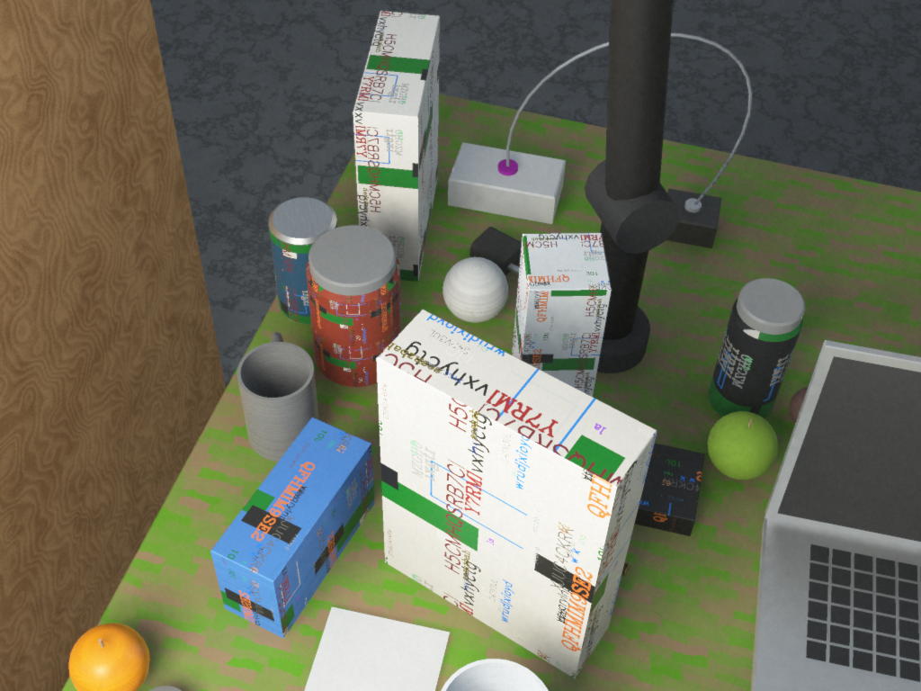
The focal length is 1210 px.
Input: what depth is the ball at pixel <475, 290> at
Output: Approx. 1.197 metres.
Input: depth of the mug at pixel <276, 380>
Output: Approx. 1.137 metres.
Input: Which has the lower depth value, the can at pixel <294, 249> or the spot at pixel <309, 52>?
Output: The can at pixel <294, 249>.
